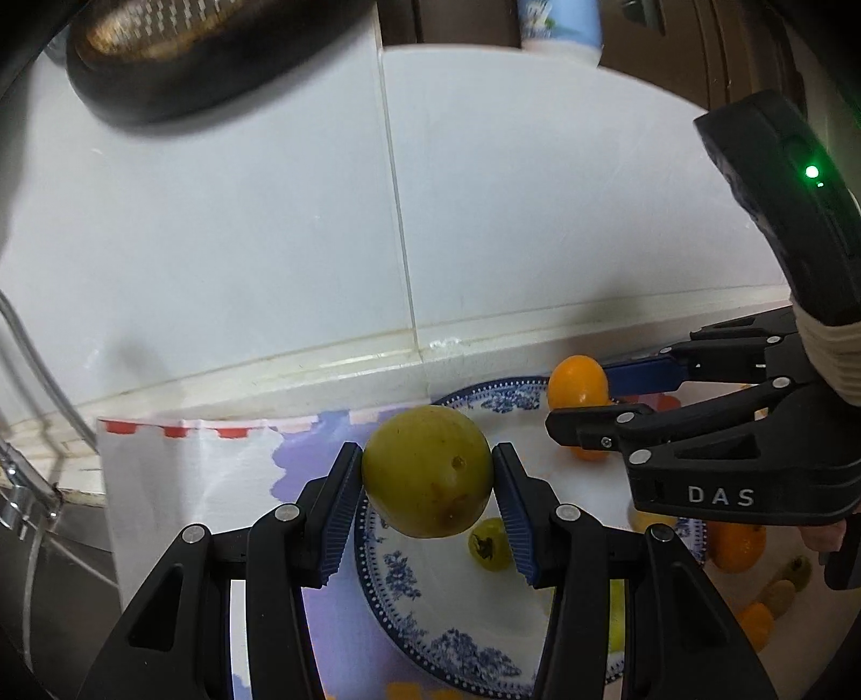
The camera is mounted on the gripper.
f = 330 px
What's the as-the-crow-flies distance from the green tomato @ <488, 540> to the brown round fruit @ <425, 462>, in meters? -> 0.084
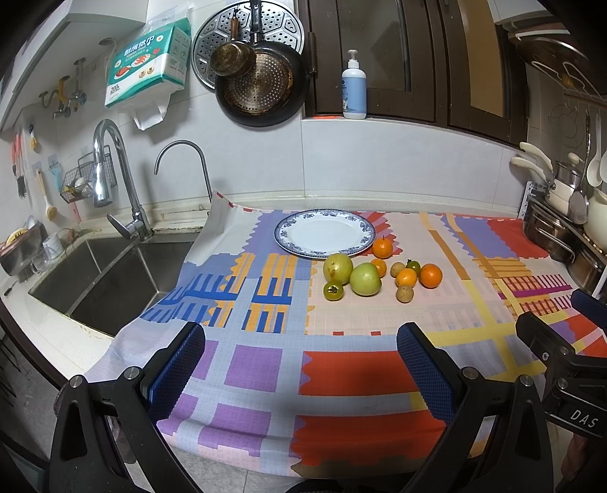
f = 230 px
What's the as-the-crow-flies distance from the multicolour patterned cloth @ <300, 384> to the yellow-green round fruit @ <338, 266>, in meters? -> 0.182
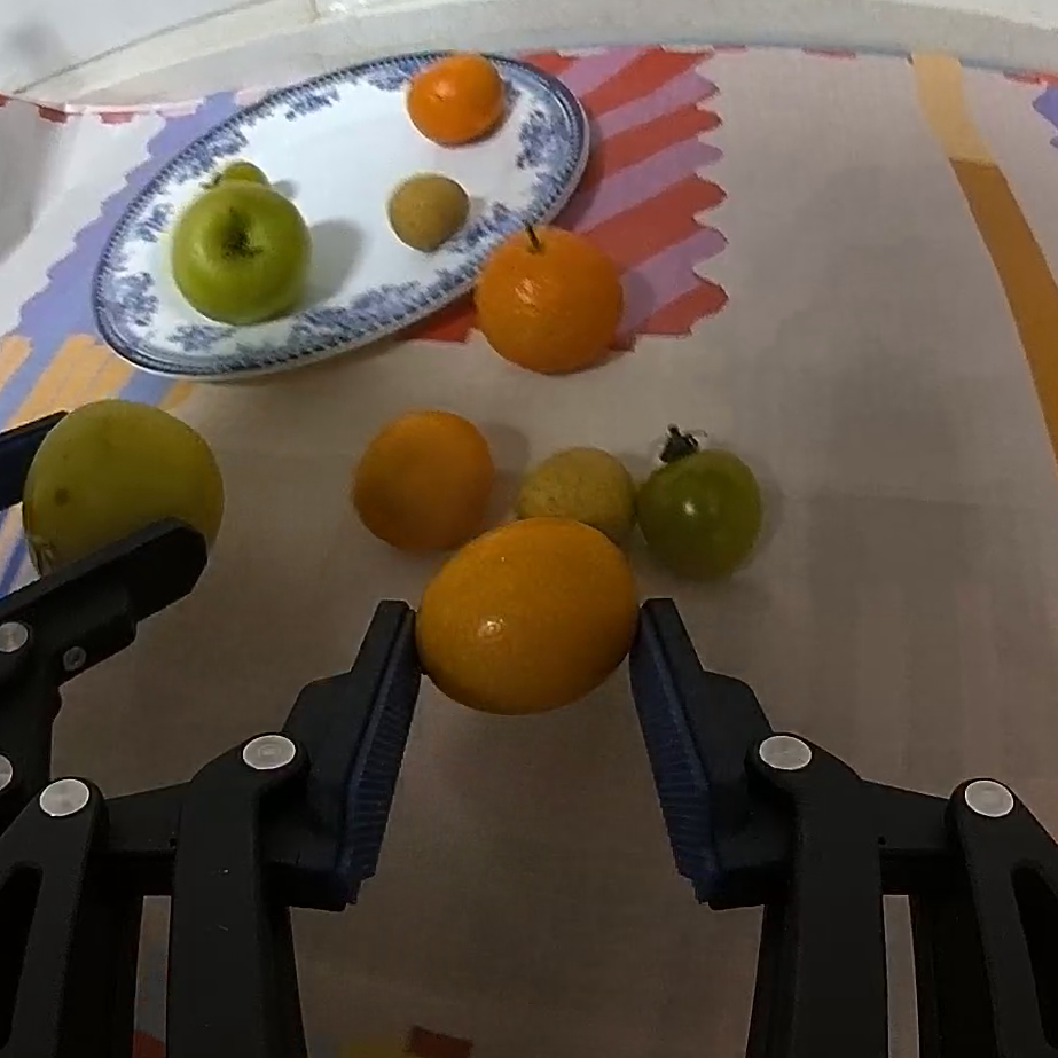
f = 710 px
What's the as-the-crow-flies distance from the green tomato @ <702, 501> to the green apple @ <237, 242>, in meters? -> 0.161
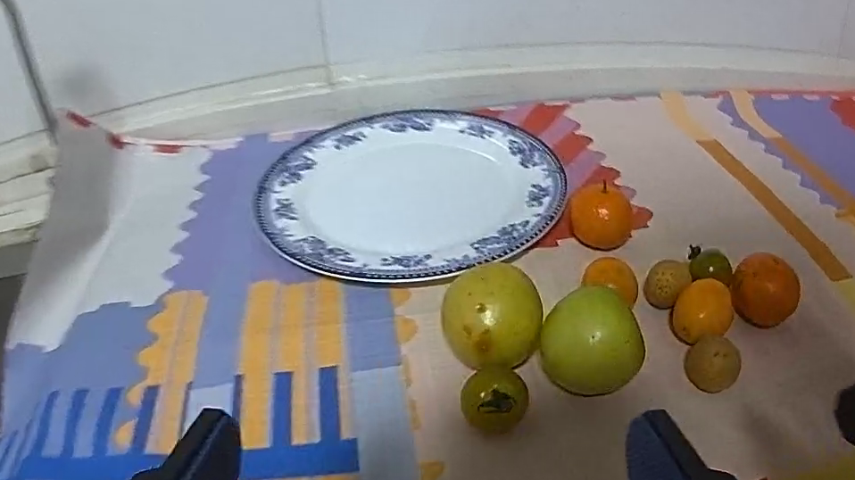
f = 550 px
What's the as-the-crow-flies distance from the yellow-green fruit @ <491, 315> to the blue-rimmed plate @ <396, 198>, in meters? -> 0.169
